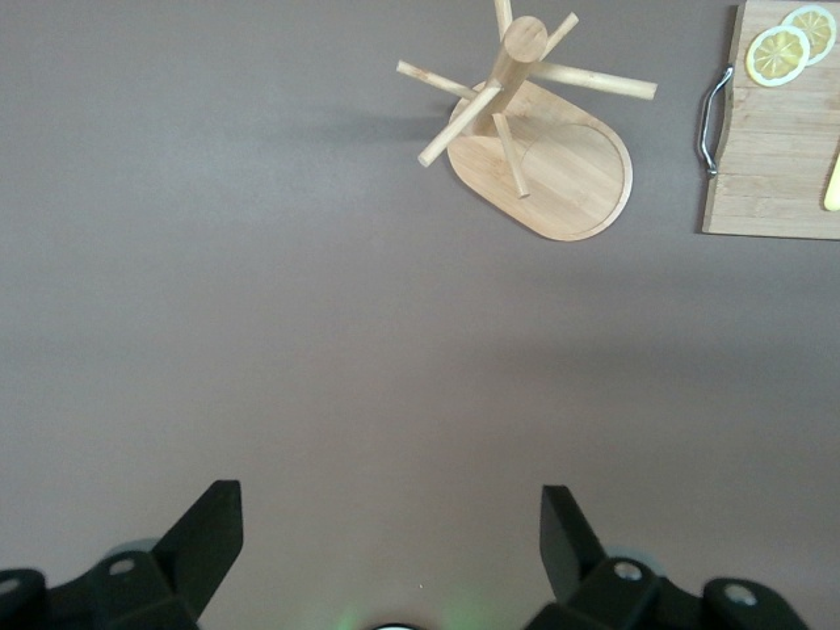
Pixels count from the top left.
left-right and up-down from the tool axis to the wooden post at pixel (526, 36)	Right by 0.068 meters, up by 0.210 meters.
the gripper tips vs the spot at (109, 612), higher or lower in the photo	Higher.
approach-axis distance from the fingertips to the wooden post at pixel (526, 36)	0.137 meters.
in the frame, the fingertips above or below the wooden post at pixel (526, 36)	Below.
